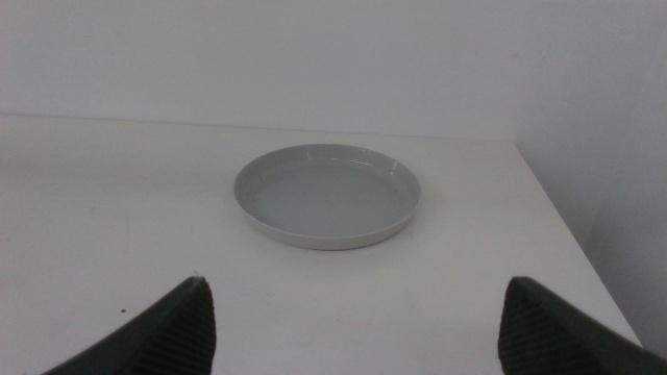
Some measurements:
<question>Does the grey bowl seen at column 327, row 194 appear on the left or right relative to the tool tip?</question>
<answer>Left.</answer>
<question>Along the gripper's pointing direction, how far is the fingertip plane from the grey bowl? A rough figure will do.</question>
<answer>350 mm.</answer>
